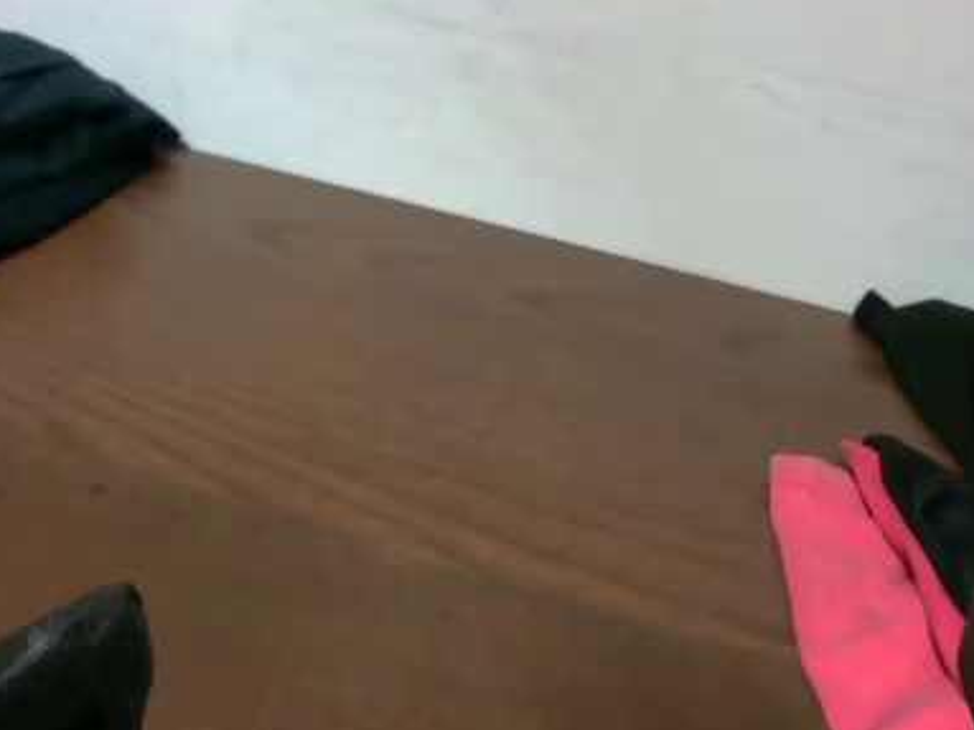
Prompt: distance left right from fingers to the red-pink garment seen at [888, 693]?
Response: Right: 0.123 meters

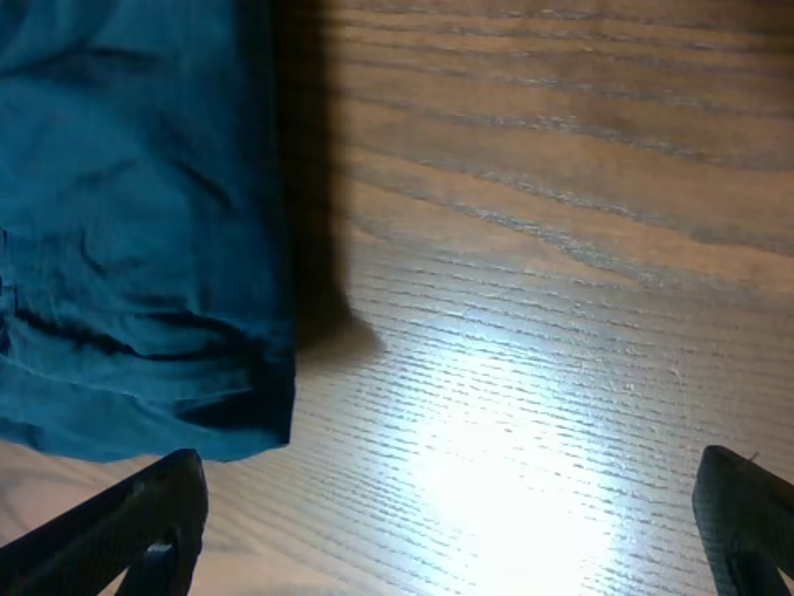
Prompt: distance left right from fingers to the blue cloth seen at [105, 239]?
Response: Left: 0.137 meters

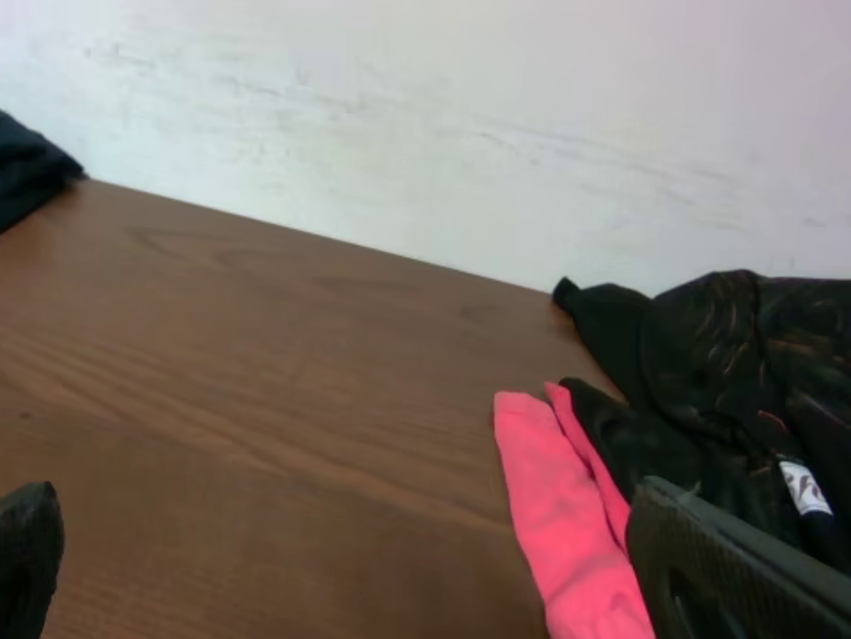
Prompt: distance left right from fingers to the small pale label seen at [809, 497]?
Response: Right: 0.261 meters

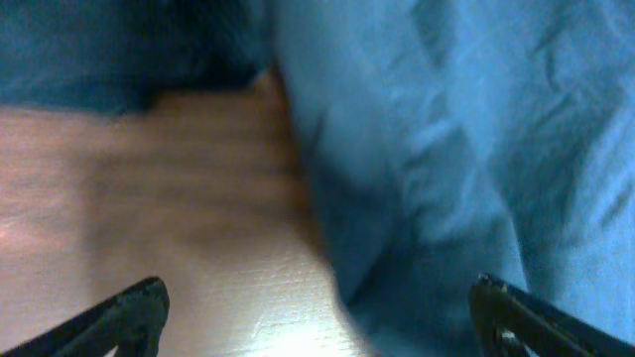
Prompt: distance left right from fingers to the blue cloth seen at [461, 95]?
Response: Right: 0.080 meters

